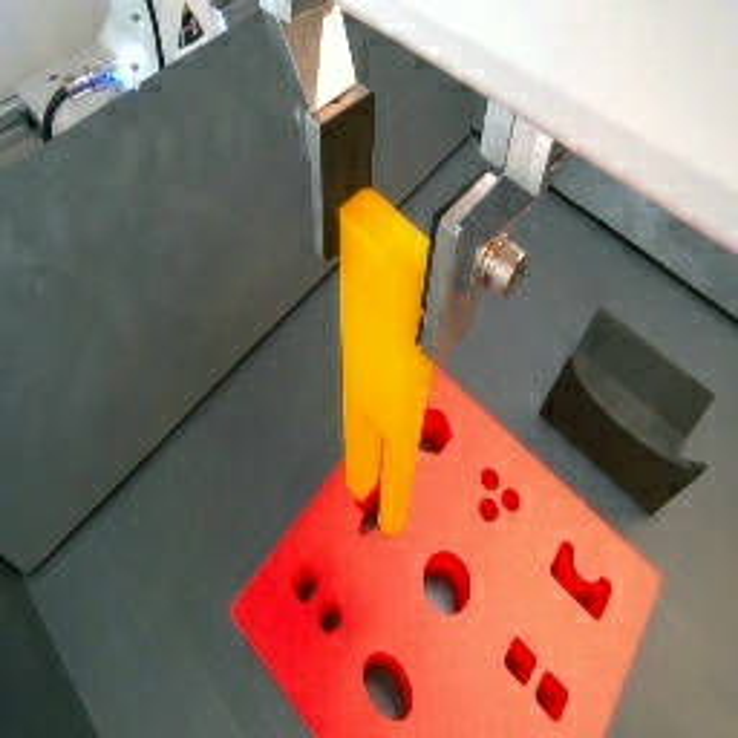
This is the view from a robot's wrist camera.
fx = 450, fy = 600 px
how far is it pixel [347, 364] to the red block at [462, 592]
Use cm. approximately 21.9 cm
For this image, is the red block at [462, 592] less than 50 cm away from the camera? yes
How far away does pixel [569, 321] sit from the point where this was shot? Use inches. approximately 19.7 in
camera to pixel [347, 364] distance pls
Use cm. approximately 19.8 cm
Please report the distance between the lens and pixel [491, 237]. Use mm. approximately 114 mm
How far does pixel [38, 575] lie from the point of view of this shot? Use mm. approximately 377 mm
